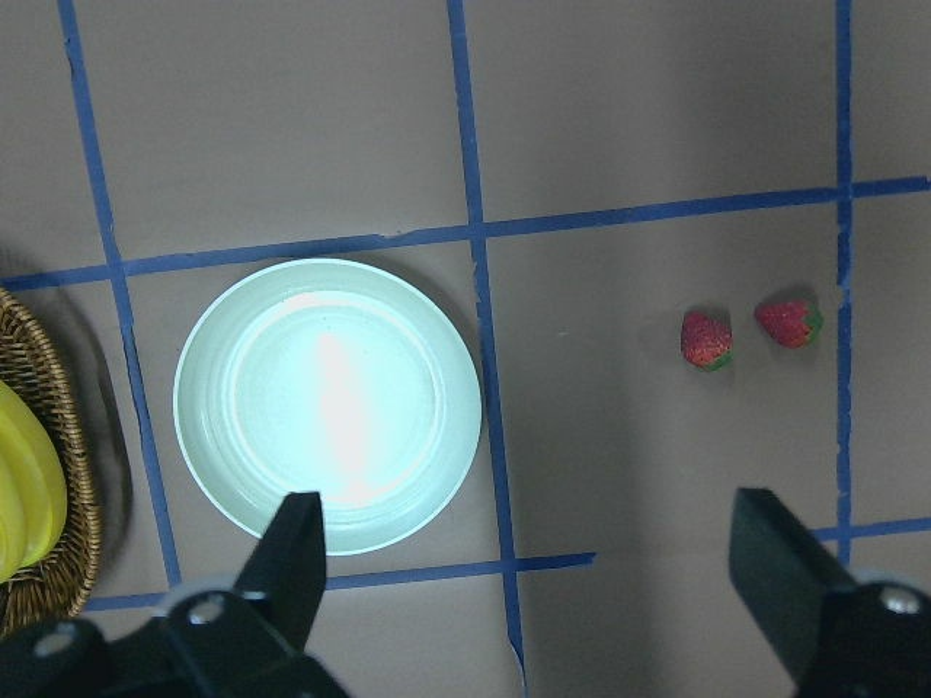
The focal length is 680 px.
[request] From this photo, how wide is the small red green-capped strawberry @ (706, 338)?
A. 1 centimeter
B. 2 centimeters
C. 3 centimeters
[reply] C
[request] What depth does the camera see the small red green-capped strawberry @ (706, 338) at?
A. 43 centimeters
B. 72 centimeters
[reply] A
